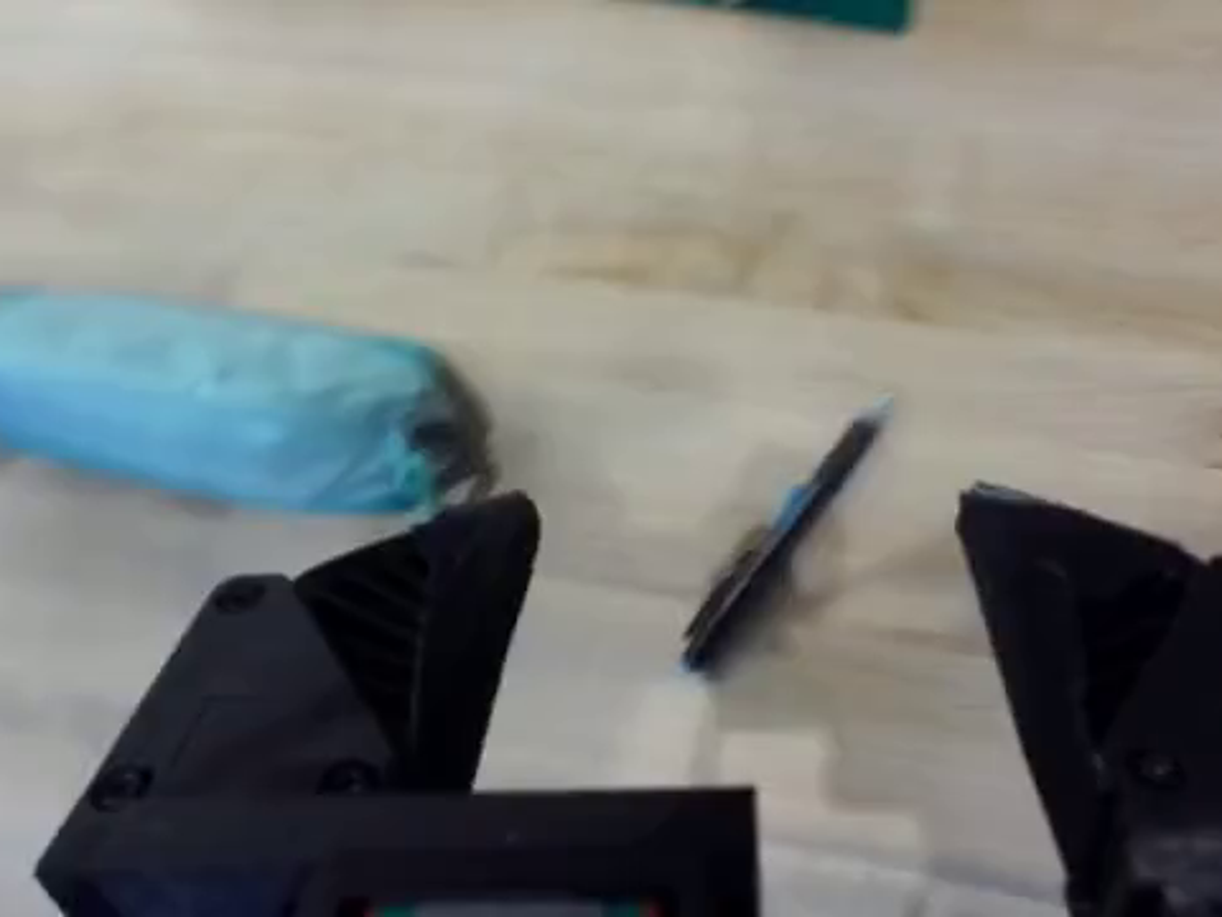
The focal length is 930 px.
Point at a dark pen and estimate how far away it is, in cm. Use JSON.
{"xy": [782, 536], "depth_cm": 38.5}
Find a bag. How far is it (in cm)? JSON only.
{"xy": [197, 403], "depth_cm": 34.1}
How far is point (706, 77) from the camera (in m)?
0.432
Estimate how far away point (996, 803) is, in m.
0.367
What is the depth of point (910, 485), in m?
0.390
